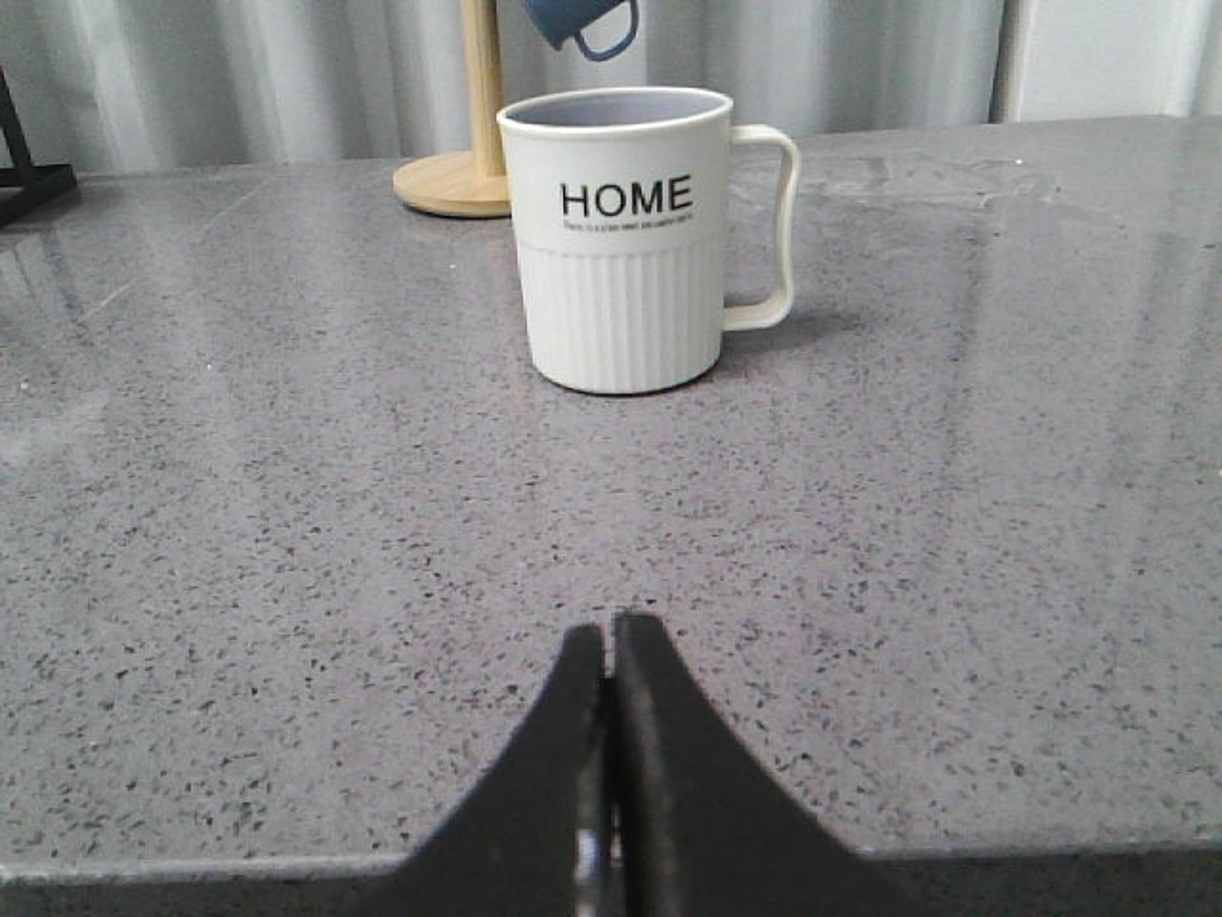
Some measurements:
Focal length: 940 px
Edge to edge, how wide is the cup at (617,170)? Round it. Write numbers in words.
Eleven centimetres.
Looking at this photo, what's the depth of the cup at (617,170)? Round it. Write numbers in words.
Thirty-one centimetres.
